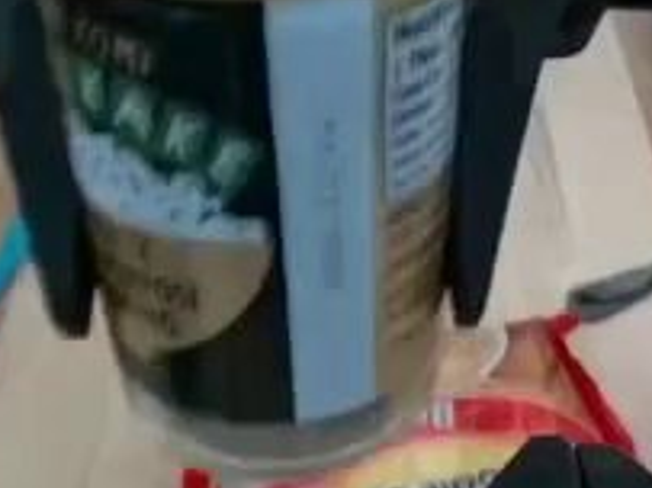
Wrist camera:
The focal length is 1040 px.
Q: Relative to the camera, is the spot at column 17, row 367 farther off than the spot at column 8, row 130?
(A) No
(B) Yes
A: B
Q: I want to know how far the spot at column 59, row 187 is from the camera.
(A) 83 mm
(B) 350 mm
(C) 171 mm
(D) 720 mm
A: C
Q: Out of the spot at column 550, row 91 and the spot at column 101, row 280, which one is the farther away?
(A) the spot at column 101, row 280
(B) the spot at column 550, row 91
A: B
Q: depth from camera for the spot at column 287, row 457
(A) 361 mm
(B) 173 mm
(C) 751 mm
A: B
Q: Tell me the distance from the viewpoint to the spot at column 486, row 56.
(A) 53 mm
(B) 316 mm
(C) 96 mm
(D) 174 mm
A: D
